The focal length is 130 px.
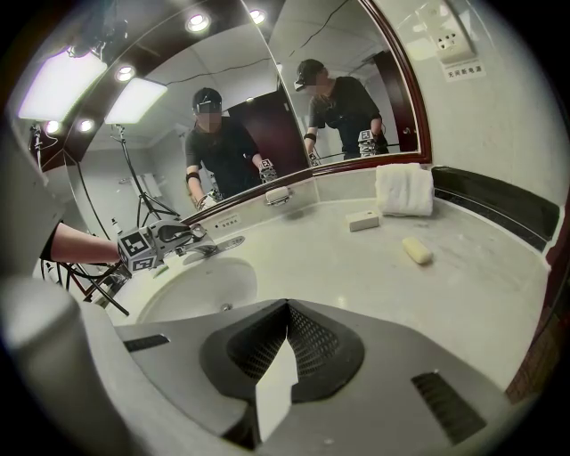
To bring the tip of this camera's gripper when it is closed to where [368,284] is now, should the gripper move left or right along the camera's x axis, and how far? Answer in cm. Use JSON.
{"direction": "right", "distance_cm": 12.4}

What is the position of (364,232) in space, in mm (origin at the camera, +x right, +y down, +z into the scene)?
(169, 4, 268)

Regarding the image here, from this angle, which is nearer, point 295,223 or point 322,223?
point 322,223

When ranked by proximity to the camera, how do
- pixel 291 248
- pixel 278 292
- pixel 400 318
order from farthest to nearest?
1. pixel 291 248
2. pixel 278 292
3. pixel 400 318

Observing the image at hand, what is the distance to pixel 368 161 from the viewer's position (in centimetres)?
33.7

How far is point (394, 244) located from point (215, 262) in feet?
1.530

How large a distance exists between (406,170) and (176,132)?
241.7 centimetres

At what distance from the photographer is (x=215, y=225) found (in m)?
0.499

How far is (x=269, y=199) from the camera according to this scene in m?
0.415

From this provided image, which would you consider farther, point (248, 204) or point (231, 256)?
point (248, 204)

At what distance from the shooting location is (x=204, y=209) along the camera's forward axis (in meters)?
0.469

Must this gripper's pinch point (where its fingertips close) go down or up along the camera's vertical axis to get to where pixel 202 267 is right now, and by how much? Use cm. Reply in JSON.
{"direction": "down", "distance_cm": 6.9}

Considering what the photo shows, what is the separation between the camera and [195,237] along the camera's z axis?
375mm

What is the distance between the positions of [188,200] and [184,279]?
179.4 cm

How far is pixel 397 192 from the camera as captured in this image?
0.249m

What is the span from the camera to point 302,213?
18.64 inches

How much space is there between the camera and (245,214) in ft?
1.623

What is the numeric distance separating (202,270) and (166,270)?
21.8 centimetres

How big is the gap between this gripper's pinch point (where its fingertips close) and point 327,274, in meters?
0.132

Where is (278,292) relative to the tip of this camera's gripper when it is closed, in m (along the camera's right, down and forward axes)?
(-0.008, 0.051, 0.109)

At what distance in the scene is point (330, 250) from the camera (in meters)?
0.261

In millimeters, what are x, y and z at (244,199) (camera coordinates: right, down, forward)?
(-155, -114, 470)

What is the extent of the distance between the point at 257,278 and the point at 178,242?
10.38 inches

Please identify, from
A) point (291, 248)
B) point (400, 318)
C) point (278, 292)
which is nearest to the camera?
point (400, 318)

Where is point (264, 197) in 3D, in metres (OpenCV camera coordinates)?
(-0.083, -0.123, 0.474)

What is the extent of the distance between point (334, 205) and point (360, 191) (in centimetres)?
9.7

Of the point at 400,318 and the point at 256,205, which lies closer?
the point at 400,318
